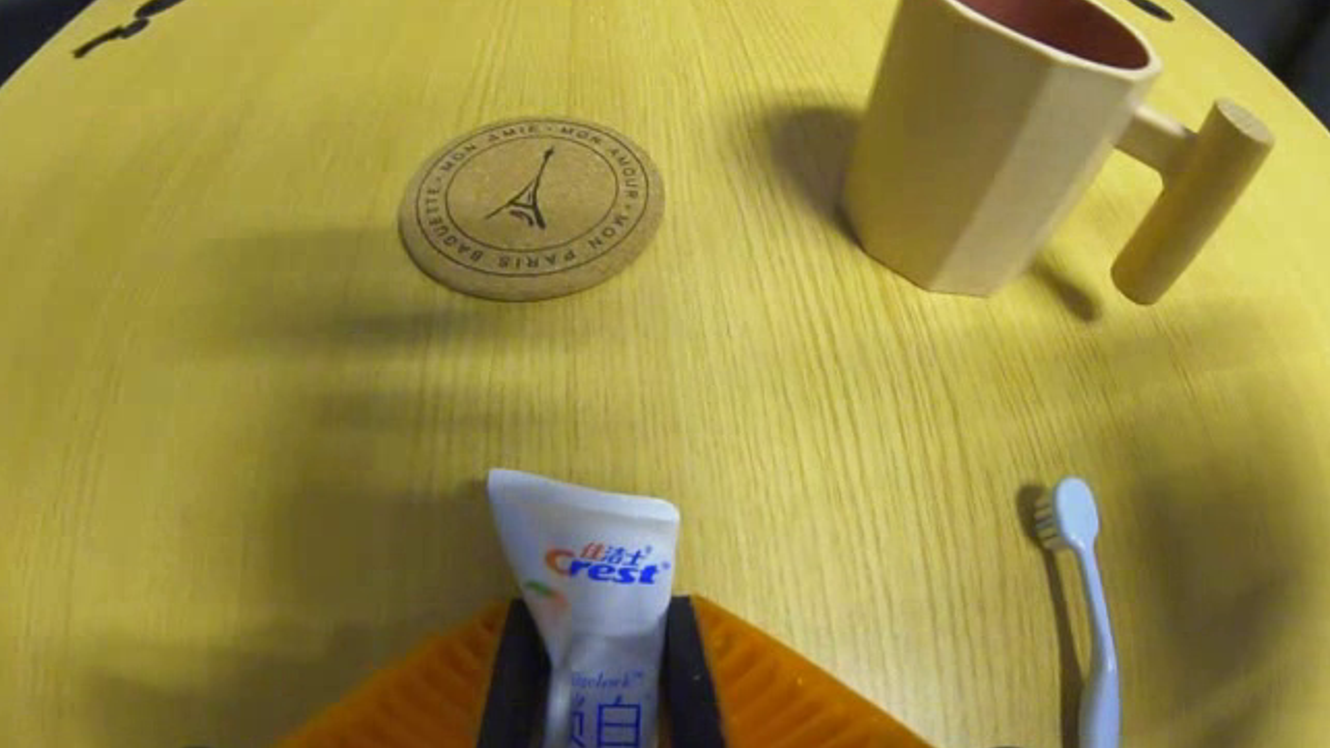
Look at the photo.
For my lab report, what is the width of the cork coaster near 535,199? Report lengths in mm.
93mm
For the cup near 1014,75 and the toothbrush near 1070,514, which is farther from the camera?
The toothbrush
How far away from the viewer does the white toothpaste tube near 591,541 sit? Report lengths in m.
0.130m
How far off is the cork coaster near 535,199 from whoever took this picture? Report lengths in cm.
22.9cm
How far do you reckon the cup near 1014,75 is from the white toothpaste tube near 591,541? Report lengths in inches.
6.2in
